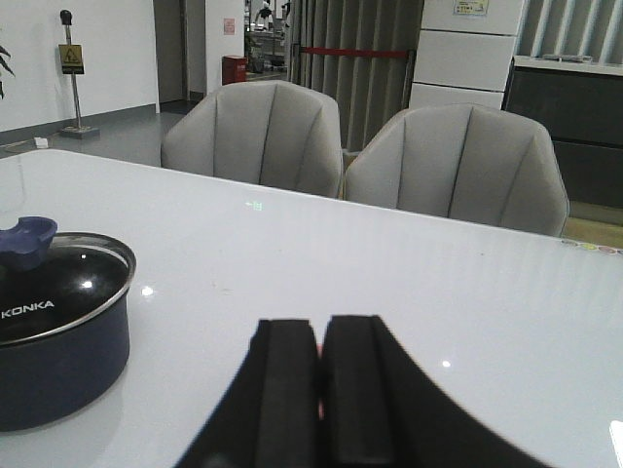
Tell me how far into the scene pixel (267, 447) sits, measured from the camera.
3.0 in
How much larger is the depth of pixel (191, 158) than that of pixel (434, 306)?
25.3 in
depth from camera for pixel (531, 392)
18.6 in
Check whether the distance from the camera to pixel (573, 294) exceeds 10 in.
yes
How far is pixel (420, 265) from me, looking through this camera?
27.7 in
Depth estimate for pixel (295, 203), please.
35.9 in
